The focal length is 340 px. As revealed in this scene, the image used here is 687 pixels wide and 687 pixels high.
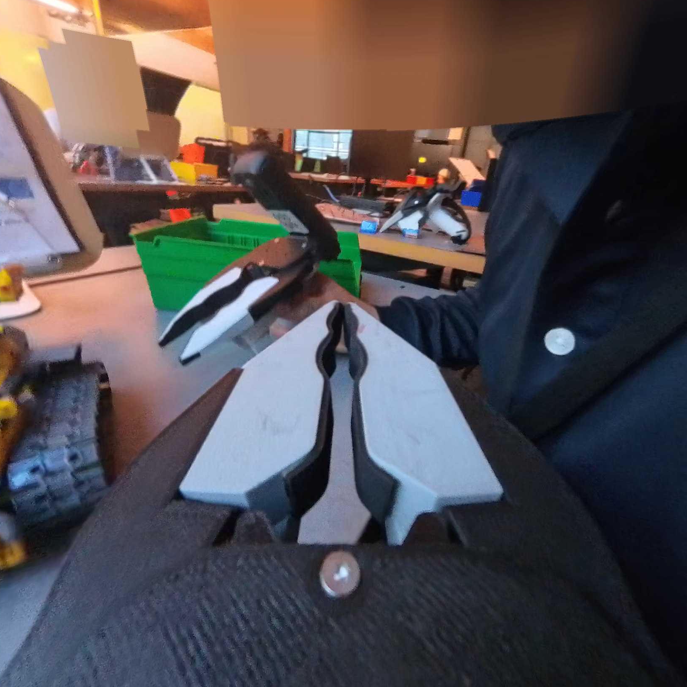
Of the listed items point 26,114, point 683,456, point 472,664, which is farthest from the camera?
point 26,114

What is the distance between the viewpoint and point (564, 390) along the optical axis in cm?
16.9

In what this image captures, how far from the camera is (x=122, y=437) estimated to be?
0.841ft

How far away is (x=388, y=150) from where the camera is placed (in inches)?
56.35

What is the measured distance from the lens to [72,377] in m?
0.235

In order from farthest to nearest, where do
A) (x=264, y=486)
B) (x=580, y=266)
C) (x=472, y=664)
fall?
(x=580, y=266) > (x=264, y=486) > (x=472, y=664)

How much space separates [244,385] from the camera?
0.090 meters

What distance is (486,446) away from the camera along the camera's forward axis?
74 millimetres

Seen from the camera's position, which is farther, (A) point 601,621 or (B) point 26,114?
(B) point 26,114

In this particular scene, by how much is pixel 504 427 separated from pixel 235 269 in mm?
310

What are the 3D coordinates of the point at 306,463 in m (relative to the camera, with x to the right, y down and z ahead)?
(-0.008, 0.025, 0.071)

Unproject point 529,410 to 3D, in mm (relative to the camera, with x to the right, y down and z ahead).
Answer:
(104, 37, 190)

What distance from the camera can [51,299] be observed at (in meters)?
0.465

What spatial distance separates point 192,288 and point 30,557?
1.088ft

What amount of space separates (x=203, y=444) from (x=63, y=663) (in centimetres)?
3.6

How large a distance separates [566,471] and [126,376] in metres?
0.358

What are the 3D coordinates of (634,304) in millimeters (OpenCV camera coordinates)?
(127, -17, 148)

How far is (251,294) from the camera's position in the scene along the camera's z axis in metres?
0.287

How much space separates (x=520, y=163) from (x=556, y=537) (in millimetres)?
185

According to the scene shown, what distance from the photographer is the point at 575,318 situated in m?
0.172

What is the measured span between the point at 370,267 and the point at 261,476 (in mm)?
773

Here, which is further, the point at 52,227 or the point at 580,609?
the point at 52,227
